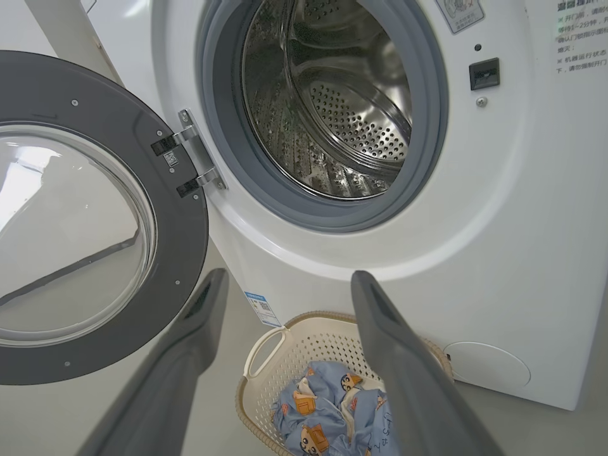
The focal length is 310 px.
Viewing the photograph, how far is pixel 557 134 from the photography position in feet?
0.798

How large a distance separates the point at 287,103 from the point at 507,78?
42.8cm

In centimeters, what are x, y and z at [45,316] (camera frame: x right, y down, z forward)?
(-37.1, 12.8, 41.2)

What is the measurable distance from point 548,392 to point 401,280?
229mm

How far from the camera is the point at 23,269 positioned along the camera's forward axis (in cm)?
38.9

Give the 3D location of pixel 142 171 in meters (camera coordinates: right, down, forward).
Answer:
(-0.225, -0.079, 0.418)

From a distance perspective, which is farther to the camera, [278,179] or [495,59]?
[278,179]

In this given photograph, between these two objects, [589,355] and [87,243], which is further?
[87,243]

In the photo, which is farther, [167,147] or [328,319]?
[328,319]

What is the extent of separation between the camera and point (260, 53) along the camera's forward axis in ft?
1.597

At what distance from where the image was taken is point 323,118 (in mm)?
672

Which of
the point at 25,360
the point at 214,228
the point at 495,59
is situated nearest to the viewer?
the point at 495,59

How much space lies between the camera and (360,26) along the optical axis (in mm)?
551

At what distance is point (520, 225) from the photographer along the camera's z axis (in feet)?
0.976

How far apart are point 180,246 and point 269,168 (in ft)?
0.621

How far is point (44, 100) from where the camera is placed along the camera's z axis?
34.9cm

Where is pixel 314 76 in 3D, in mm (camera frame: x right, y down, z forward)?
(20, -306, 634)

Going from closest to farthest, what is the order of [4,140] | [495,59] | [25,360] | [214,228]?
[495,59]
[4,140]
[25,360]
[214,228]

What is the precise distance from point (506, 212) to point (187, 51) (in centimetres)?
40.5

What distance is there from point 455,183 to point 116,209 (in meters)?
0.429

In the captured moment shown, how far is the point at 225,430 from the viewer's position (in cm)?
55.0

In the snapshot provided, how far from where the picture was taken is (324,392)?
0.493m

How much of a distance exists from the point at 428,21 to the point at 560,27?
0.090m
